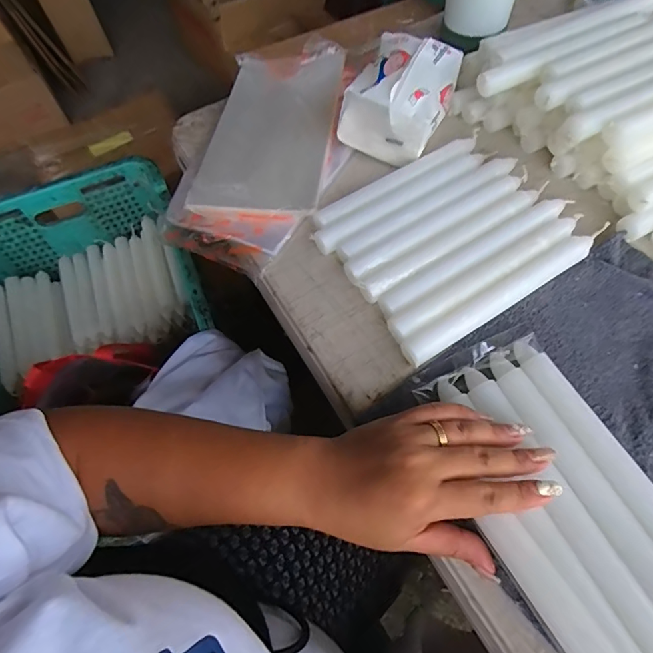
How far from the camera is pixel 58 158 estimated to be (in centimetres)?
119.2

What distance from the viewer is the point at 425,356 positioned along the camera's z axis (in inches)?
13.26

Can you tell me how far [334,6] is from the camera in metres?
1.23

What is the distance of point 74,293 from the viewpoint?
79.6 cm

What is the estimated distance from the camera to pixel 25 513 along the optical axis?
0.706ft

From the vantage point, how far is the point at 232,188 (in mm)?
438

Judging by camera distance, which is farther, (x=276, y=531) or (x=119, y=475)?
(x=276, y=531)

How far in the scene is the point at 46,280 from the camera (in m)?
0.81

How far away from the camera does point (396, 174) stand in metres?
0.44

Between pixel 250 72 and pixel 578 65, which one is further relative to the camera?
pixel 250 72

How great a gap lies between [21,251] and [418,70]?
0.72 meters

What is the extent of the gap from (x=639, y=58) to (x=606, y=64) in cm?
3.2

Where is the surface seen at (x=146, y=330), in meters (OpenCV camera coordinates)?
(-0.286, 0.007, 0.707)

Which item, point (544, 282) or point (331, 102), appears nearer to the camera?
point (544, 282)

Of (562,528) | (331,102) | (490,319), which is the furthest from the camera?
(331,102)

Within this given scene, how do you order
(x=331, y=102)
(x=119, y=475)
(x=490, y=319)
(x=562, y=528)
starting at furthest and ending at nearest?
(x=331, y=102), (x=490, y=319), (x=119, y=475), (x=562, y=528)

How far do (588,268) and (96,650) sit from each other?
415 mm

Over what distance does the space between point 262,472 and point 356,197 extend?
0.874ft

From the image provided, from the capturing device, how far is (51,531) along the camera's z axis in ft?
0.76

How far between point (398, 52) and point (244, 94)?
0.19 meters

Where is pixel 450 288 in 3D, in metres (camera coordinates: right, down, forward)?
(0.101, -0.031, 0.365)

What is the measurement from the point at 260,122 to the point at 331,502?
0.42 meters

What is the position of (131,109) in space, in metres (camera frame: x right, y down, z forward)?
(-0.541, -0.602, 1.235)
